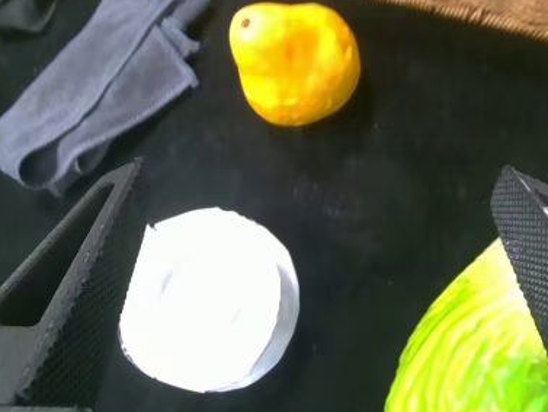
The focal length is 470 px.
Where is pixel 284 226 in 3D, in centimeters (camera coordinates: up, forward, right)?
(-1.2, 29.1, 0.7)

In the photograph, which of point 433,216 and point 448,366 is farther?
point 433,216

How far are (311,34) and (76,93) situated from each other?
0.619 ft

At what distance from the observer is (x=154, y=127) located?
34.1 centimetres

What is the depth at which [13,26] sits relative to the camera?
15.89 inches

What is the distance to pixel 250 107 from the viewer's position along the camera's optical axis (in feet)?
1.050

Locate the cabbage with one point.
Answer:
[508,371]

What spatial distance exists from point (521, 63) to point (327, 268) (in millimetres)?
164

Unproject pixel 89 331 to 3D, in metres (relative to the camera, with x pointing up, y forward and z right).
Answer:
(-0.024, 0.091, -0.035)

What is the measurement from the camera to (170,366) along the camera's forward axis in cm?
25.2

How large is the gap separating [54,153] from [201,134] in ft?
0.340

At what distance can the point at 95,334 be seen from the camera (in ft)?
0.304

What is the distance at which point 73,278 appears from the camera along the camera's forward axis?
8.9 cm

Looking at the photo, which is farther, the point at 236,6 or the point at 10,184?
the point at 10,184

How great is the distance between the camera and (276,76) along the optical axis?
25.8 cm

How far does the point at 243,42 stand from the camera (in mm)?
244

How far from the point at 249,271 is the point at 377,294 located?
0.239 feet

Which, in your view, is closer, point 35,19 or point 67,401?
point 67,401
